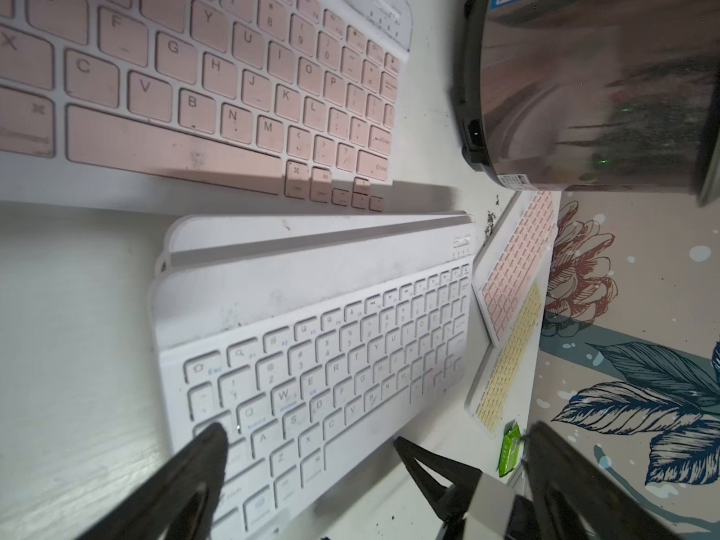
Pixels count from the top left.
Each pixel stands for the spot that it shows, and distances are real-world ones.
Between the point at <566, 346> and the point at <424, 86>, the distance is 603 mm.
Looking at the point at <430, 501> and the point at <660, 376>, the one further back is the point at <660, 376>.
The Euclidean distance from the point at <430, 501> to the point at <660, 376> measures 510 mm.
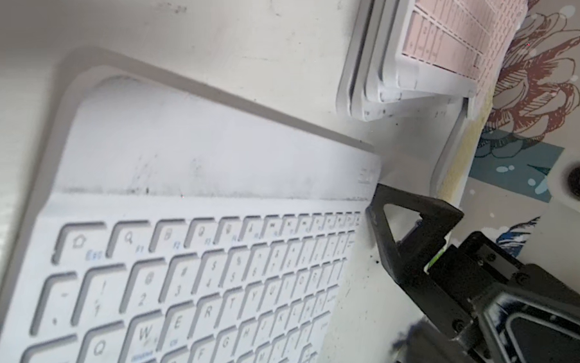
Between the point at <327, 243> and the point at <139, 99>, the distance is 152 mm.
Looking at the point at <575, 272> and the point at <570, 44>, the one further back is the point at <570, 44>.
The Euclidean distance from the point at <570, 44> to the point at <90, 177> measures 834 mm.
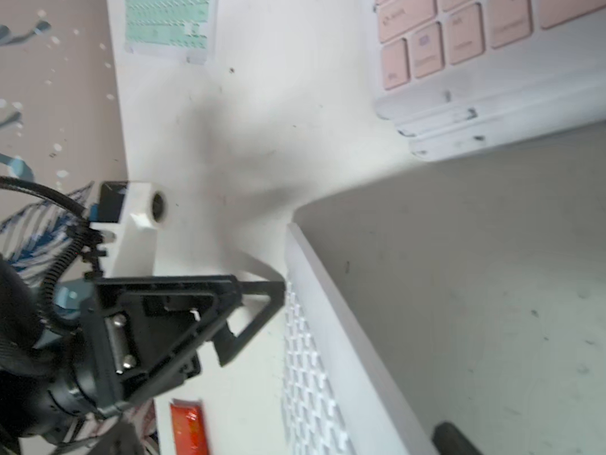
Between the point at <431, 240> and the point at <181, 82>, the distance is 323 mm.
Looking at the point at <431, 240> and the point at <181, 82>, the one further back is the point at <181, 82>.
The Euclidean distance from the point at <188, 76> to the point at <377, 161> measures 261 mm.
